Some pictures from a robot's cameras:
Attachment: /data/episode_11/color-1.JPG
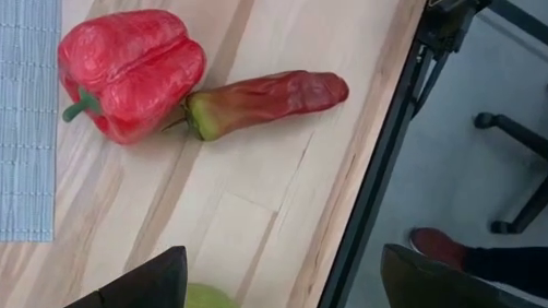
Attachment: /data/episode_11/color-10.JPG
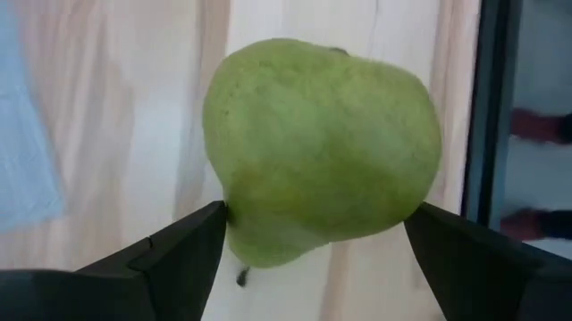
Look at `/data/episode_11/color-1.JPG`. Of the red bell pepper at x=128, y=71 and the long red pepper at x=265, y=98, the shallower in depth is the red bell pepper.
